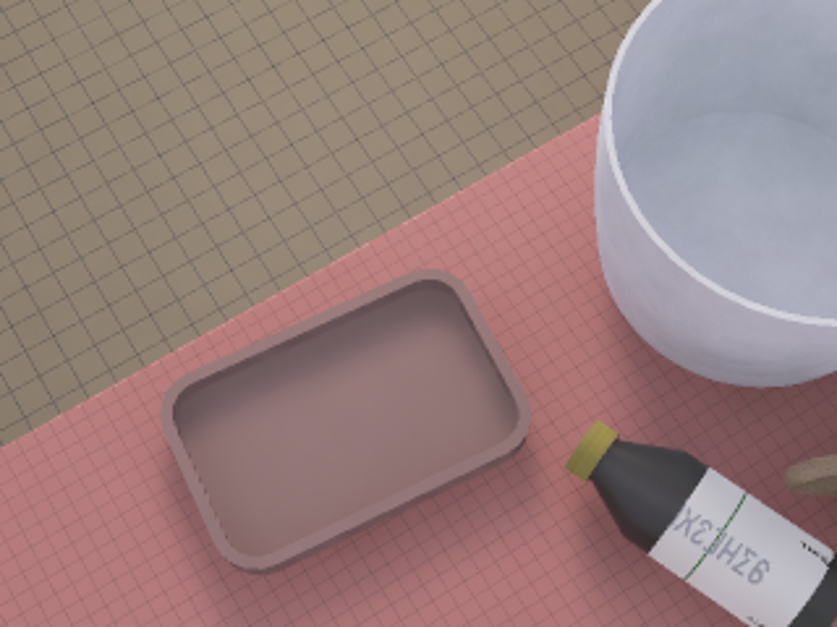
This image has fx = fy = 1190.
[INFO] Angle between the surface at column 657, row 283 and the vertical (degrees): 4 deg
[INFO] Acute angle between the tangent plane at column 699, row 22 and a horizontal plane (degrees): 85 deg
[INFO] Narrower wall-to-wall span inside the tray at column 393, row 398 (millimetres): 102 millimeters
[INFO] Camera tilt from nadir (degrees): 22 deg
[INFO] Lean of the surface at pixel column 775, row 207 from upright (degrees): 90 deg
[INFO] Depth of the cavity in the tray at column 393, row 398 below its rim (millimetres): 12 millimeters
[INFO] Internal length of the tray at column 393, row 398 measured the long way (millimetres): 166 millimeters
